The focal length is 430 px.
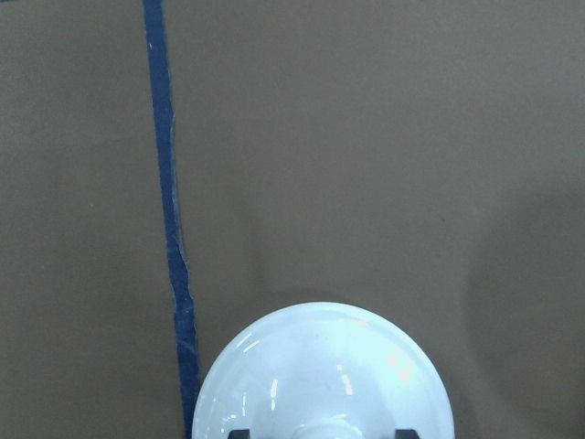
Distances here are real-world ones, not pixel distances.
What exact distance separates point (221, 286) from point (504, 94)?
161mm

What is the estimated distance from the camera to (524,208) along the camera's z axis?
0.646 feet

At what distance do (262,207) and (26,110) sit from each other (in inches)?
4.78

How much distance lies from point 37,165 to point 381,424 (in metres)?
0.19

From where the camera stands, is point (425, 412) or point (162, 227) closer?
point (425, 412)

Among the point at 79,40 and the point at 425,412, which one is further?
the point at 79,40

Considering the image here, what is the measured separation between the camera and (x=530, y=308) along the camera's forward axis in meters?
0.19

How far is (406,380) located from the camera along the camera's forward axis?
0.17 meters

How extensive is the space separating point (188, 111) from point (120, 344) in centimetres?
11.1

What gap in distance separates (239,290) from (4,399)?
0.376 feet

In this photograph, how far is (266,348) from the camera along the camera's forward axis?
6.93 inches

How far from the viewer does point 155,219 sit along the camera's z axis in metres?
0.20

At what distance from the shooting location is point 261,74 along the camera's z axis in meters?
0.20

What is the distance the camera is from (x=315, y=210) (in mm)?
196

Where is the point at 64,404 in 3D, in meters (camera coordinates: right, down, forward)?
(-0.101, 0.081, 0.187)

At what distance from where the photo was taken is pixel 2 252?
0.636 feet

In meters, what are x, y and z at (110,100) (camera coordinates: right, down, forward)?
(-0.086, -0.058, 0.201)

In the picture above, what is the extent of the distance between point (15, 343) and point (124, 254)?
2.45 inches

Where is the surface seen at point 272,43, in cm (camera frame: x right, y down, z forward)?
(-1.0, -8.6, 20.4)

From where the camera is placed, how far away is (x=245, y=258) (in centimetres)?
19.3
